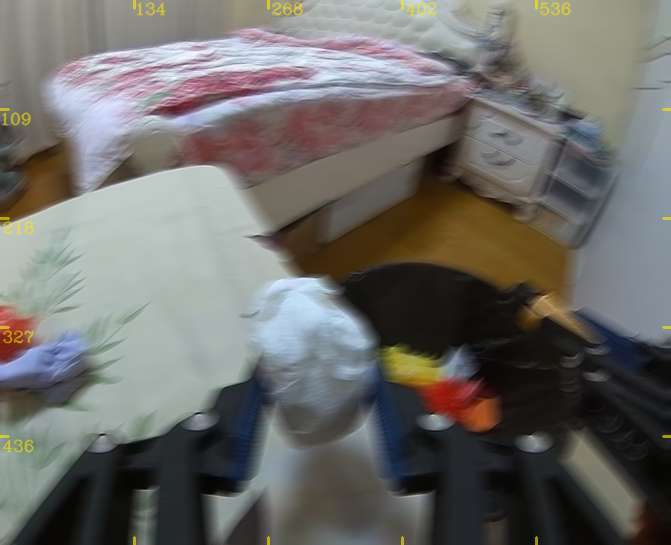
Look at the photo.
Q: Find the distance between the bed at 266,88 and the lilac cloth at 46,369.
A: Around 722 millimeters
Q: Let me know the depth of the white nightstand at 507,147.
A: Around 1473 millimeters
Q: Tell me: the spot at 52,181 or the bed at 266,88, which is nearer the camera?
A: The bed at 266,88
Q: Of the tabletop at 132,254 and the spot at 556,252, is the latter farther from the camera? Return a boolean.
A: True
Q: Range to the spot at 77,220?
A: Around 238 millimeters
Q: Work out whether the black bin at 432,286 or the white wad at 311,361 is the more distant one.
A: The black bin
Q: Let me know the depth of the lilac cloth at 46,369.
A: Around 121 millimeters
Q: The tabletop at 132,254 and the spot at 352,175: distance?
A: Around 916 millimeters
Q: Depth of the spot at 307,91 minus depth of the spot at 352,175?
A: Around -322 millimeters
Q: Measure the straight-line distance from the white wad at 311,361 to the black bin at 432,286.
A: Around 292 millimeters
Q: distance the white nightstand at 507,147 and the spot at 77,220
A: Around 1788 millimeters
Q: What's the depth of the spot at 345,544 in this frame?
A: Around 108 millimeters
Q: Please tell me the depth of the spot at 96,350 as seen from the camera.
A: Around 154 millimeters
